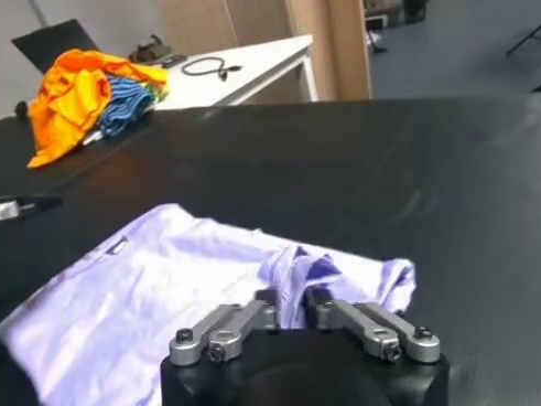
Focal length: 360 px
**Question:** Which lies at a shorter distance from the camera: the surface at (361, 278) or the surface at (165, 131)?
1: the surface at (165, 131)
2: the surface at (361, 278)
**Answer:** 2

**Question:** How do the surface at (4, 284) and the surface at (183, 150) compare, which is closer to the camera?
1: the surface at (4, 284)
2: the surface at (183, 150)
**Answer:** 1

**Question:** depth from camera for the surface at (425, 206)
1: 31.8 cm
2: 12.4 cm
3: 51.0 cm
4: 19.9 cm
**Answer:** 1

**Question:** Which one is closer up, the surface at (422, 132) or the surface at (117, 34)?
1: the surface at (422, 132)
2: the surface at (117, 34)
**Answer:** 1

